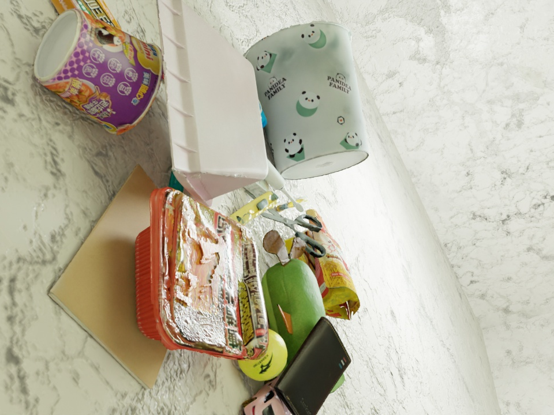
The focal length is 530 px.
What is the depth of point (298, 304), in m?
0.75
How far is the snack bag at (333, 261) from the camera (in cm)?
97.4
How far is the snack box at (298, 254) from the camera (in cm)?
101.1
